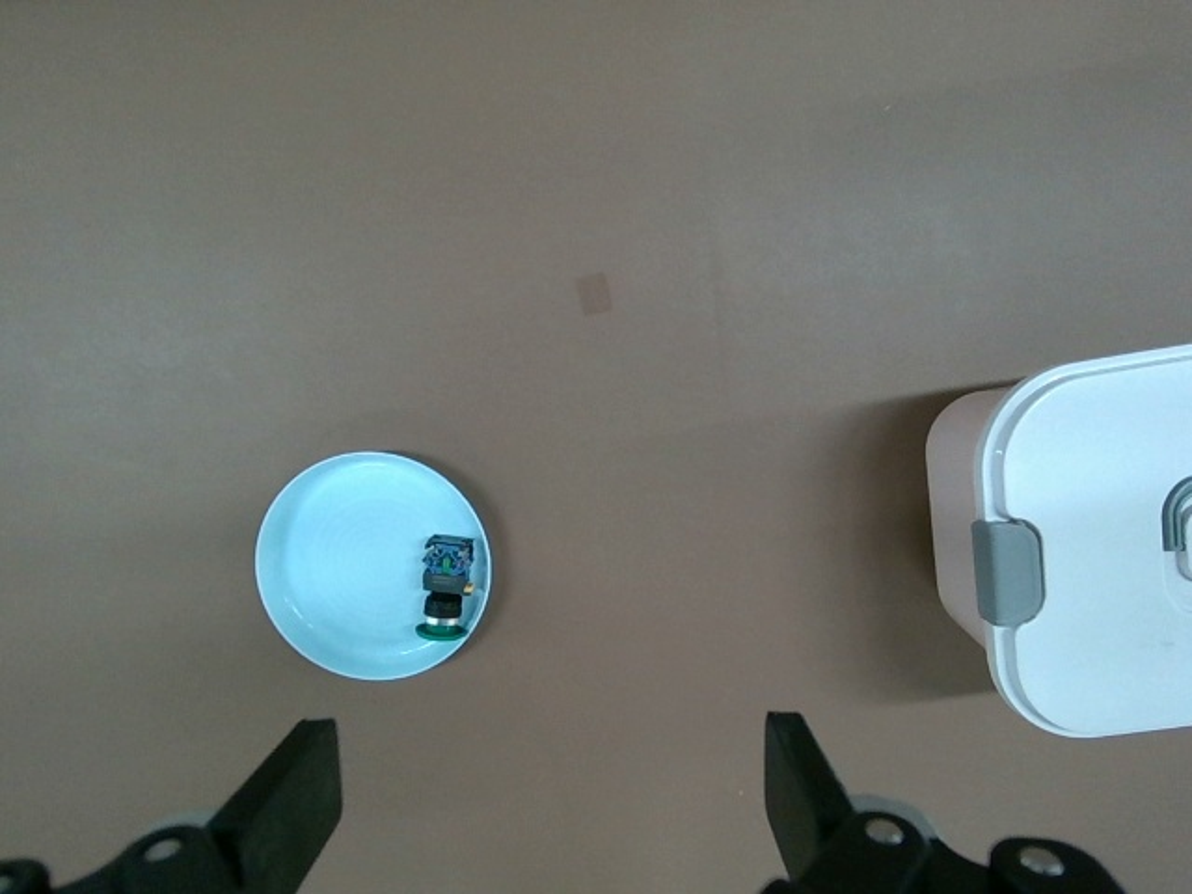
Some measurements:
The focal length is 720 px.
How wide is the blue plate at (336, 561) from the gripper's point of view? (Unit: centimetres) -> 18.7 centimetres.
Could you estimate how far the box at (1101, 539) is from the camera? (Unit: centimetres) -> 42.1 centimetres.
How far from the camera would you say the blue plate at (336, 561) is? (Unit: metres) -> 0.580 metres.
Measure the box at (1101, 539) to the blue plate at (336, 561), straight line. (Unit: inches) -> 21.0 inches.
